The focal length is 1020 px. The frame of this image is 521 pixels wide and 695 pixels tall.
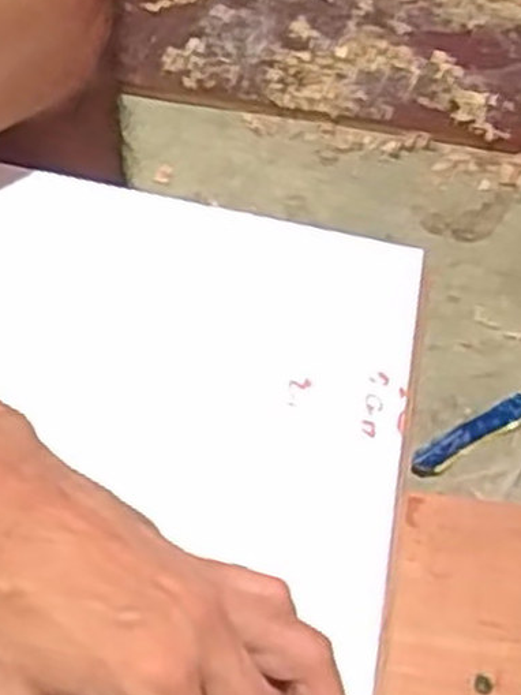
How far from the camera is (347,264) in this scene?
484 mm

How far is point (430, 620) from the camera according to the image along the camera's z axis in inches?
17.33

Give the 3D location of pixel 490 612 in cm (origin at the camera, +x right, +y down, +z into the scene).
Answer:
(9.2, 10.7, 44.3)

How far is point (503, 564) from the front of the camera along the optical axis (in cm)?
45.3

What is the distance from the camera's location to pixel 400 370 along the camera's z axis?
463 millimetres

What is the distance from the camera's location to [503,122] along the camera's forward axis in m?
1.025

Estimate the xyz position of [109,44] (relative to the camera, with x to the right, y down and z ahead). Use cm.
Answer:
(-7.6, -15.4, 50.3)

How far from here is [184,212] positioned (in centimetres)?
49.4

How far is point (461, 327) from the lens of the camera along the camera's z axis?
3.070ft

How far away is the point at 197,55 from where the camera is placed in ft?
3.364

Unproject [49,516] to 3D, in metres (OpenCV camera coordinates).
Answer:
(-0.074, 0.059, 0.358)

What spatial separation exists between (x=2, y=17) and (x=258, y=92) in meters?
0.630

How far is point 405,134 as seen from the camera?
1013 millimetres

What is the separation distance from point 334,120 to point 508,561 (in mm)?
648

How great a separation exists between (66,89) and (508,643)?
1.016 ft
